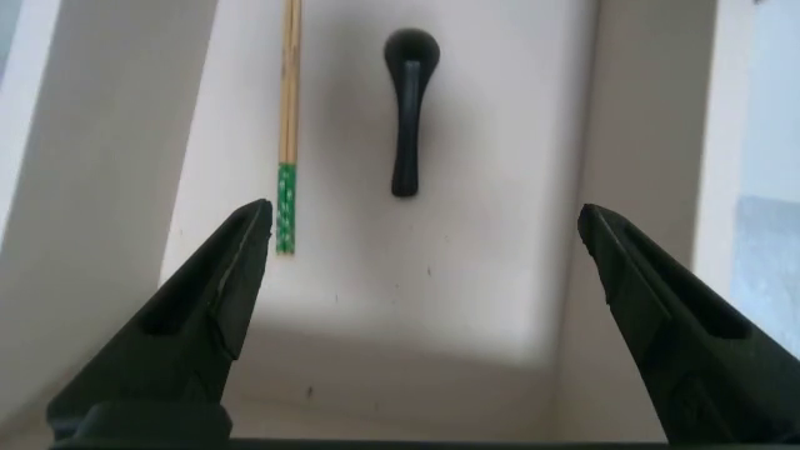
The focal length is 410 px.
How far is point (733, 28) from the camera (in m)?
0.189
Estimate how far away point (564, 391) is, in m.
0.293
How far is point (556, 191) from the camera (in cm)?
32.5
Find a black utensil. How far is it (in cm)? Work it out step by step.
Position in the image: (413, 48)
Edges: (411, 29), (411, 195)
Apparent size = 195 - 29 = 166 px
True size ≈ 13.7 cm
Distance from the camera = focal length × true size / apparent size = 410 × 13.7 / 166 = 33.8 cm
